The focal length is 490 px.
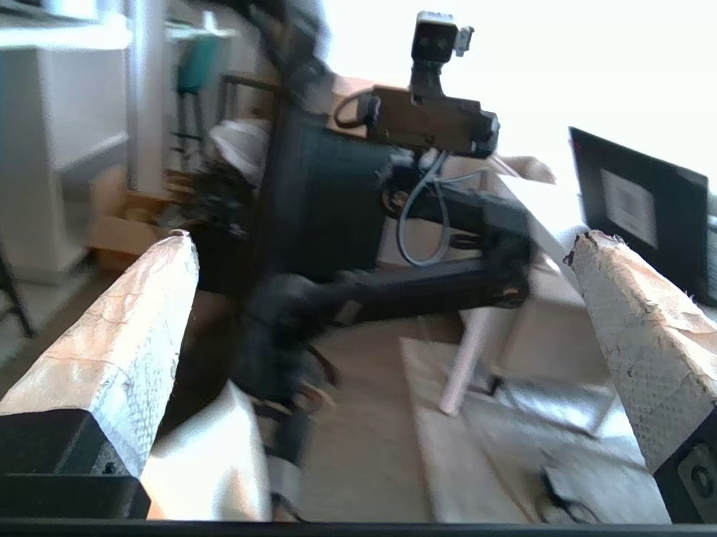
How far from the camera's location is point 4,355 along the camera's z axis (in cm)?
143.2

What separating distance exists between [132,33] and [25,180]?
79.1 centimetres

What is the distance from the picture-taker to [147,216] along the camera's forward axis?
205.6cm

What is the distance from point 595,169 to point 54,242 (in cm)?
154.8

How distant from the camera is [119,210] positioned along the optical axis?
200.0cm

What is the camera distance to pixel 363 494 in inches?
47.74

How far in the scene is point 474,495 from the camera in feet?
4.230

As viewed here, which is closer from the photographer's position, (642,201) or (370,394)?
(642,201)

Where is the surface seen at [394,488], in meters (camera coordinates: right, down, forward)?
(0.094, 0.572, 1.253)

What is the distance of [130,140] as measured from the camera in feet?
6.535

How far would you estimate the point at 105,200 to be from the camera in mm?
1892

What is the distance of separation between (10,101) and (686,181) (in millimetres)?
1637

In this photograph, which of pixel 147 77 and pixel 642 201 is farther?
pixel 147 77

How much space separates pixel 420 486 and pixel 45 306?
137.0 centimetres

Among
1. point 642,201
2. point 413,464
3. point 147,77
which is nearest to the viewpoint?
point 642,201

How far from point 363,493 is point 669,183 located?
958mm

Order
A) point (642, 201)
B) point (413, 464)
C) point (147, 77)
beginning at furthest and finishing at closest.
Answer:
point (147, 77), point (413, 464), point (642, 201)

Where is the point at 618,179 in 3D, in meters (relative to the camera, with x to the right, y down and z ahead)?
(0.440, -0.151, 0.837)

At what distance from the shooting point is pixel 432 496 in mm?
1258

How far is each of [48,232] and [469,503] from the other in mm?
1488

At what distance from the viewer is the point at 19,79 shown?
133.6 centimetres

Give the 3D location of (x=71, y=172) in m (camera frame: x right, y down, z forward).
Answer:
(-1.000, -0.334, 1.666)

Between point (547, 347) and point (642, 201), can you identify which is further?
point (547, 347)
